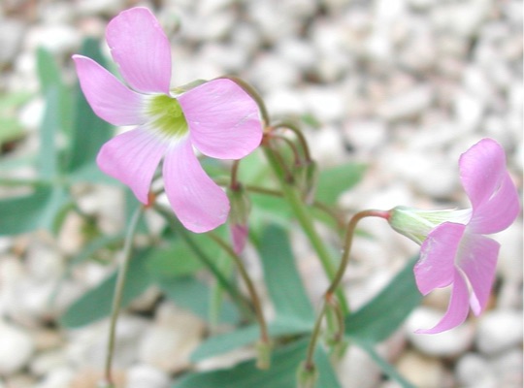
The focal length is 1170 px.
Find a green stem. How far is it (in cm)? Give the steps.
Position in the image: (120, 291)
Opposite edges: (107, 382), (136, 210)
Apparent size = √((136 - 107)² + (382 - 210)²) = 174 px
Physical size ≈ 2.3 cm
Depth = focal length × physical size / apparent size = 1170 × 2.3 / 174 = 15.5 cm
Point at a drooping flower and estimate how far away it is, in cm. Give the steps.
Position in the image: (166, 121)
Opposite edges: (108, 24), (226, 218)
Apparent size = √((226 - 108)² + (218 - 24)²) = 227 px
Physical size ≈ 2.5 cm
Depth = focal length × physical size / apparent size = 1170 × 2.5 / 227 = 12.9 cm
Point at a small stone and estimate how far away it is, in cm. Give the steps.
Position in the image: (440, 339)
Opposite edges: (406, 323), (471, 345)
Apparent size = √((471 - 406)² + (345 - 323)²) = 69 px
Physical size ≈ 1.1 cm
Depth = focal length × physical size / apparent size = 1170 × 1.1 / 69 = 18.7 cm
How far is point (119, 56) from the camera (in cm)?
12.6
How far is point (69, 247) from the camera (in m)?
0.216
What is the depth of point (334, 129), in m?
0.243
